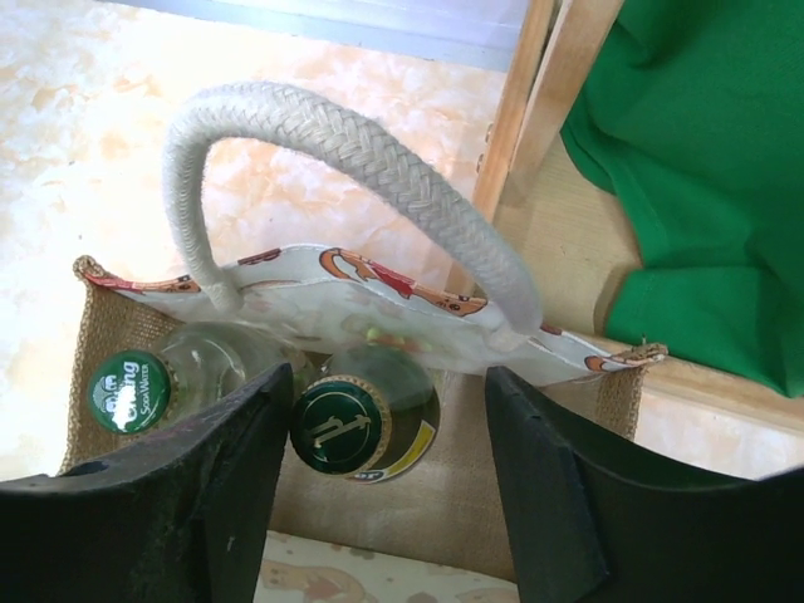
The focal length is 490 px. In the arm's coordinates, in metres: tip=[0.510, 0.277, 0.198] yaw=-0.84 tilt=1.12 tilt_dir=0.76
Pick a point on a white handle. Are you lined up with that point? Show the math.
White handle: at (278, 113)
Where the gripper would land if lowered straight down: (396, 385)
Error right in the picture ≈ -0.013 m
Error up in the picture ≈ 0.030 m
Picture right, in the arm's axes = (cos(yaw), sin(yaw)) = (cos(-0.84), sin(-0.84)) = (0.667, -0.745)
Picture up, in the arm's axes = (-sin(yaw), cos(yaw)) = (0.745, 0.667)
Move = error right · picture right + error up · picture up = -0.013 · (0.667, -0.745) + 0.030 · (0.745, 0.667) = (0.014, 0.030) m
New position = tip + move = (0.510, 0.277) + (0.014, 0.030) = (0.524, 0.307) m
Distance to move = √(0.014² + 0.030²) = 0.033 m
Lined up (within 0.02 m)? 0.033 ≥ 0.02, so no
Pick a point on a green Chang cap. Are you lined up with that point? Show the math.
Green Chang cap: at (130, 386)
Where the gripper would land if lowered straight down: (396, 385)
Error right in the picture ≈ -0.080 m
Error up in the picture ≈ -0.004 m
Picture right, in the arm's axes = (cos(yaw), sin(yaw)) = (cos(-0.84), sin(-0.84)) = (0.667, -0.745)
Picture up, in the arm's axes = (-sin(yaw), cos(yaw)) = (0.745, 0.667)
Move = error right · picture right + error up · picture up = -0.080 · (0.667, -0.745) + (-0.004) · (0.745, 0.667) = (-0.056, 0.057) m
New position = tip + move = (0.510, 0.277) + (-0.056, 0.057) = (0.454, 0.334) m
Distance to move = √((-0.056)² + 0.057²) = 0.080 m
Lined up (within 0.02 m)? 0.080 ≥ 0.02, so no
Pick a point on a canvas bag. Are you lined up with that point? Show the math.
Canvas bag: at (322, 298)
Where the gripper would land if lowered straight down: (396, 385)
Error right in the picture ≈ -0.036 m
Error up in the picture ≈ 0.041 m
Picture right, in the arm's axes = (cos(yaw), sin(yaw)) = (cos(-0.84), sin(-0.84)) = (0.667, -0.745)
Picture up, in the arm's axes = (-sin(yaw), cos(yaw)) = (0.745, 0.667)
Move = error right · picture right + error up · picture up = -0.036 · (0.667, -0.745) + 0.041 · (0.745, 0.667) = (0.007, 0.054) m
New position = tip + move = (0.510, 0.277) + (0.007, 0.054) = (0.517, 0.331) m
Distance to move = √(0.007² + 0.054²) = 0.054 m
Lined up (within 0.02 m)? 0.054 ≥ 0.02, so no
